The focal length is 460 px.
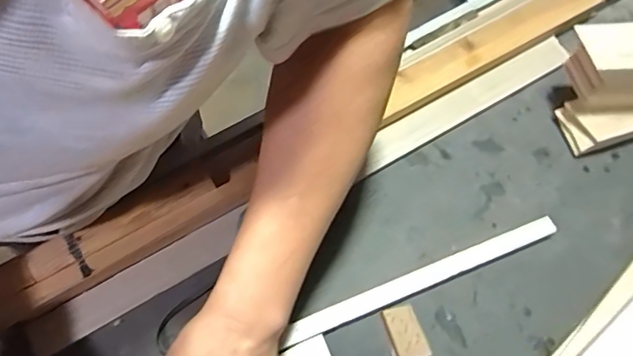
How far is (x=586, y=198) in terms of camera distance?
530 millimetres

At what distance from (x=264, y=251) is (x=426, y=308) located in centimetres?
20.5

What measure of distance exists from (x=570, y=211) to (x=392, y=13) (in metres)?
0.333

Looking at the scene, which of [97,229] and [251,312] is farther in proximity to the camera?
[97,229]

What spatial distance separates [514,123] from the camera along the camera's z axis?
56.7 cm

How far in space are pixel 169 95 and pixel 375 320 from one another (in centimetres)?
31.8

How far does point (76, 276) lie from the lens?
407mm

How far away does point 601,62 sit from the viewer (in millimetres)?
470

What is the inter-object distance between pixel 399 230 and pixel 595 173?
0.223 meters

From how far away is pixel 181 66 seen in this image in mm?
206

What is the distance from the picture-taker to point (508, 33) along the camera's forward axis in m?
0.585

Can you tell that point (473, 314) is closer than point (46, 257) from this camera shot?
No

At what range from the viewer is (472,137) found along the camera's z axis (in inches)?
21.63

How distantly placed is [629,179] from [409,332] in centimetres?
30.3

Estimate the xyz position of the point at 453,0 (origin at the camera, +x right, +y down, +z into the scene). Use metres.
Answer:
(0.198, -0.263, 0.735)

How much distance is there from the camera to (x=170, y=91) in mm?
210

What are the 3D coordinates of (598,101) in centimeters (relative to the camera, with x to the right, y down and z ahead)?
(28.5, -7.7, 52.9)

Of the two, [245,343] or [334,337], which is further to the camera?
[334,337]

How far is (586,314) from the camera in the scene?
47.3cm

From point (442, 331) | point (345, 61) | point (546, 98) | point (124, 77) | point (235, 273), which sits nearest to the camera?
point (124, 77)

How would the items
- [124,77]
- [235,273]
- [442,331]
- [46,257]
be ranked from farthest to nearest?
[442,331] > [46,257] > [235,273] > [124,77]

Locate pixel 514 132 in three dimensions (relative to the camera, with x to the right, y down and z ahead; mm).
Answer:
(218, -51, 563)

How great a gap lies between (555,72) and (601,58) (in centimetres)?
10.2
